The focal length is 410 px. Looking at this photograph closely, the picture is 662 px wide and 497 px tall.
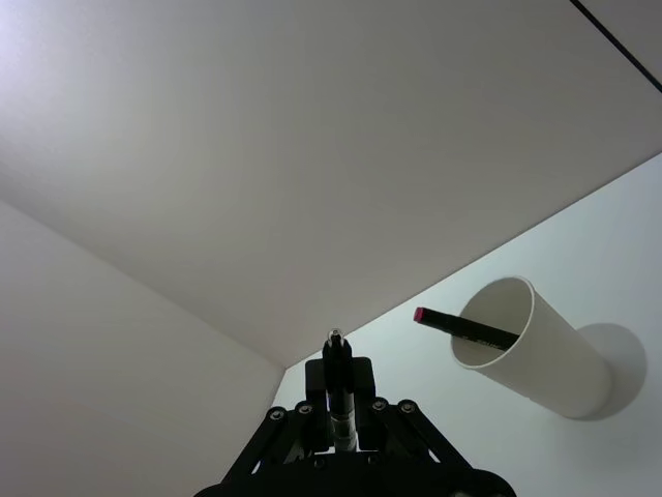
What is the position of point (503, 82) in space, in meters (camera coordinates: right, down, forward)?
(0.170, -0.166, 0.403)

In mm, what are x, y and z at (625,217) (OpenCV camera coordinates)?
(276, -29, 380)

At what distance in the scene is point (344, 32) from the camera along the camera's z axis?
41.1 centimetres

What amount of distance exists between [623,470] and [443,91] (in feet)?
1.169

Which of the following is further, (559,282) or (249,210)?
(249,210)

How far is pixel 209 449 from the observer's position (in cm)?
75.4

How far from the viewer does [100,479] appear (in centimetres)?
65.1

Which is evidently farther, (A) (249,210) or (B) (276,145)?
(A) (249,210)

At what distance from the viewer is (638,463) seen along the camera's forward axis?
25.7 cm

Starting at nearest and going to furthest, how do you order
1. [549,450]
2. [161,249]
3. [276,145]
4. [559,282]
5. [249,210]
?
[549,450], [559,282], [276,145], [249,210], [161,249]

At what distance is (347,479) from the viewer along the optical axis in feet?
0.396

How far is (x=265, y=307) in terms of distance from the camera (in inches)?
30.35

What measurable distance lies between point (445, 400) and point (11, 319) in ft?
2.306

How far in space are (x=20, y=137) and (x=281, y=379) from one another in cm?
64.9

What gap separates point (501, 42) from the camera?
38.0 cm

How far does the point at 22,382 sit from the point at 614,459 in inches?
30.90

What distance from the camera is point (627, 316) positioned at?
1.056 feet

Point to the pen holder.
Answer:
(543, 357)
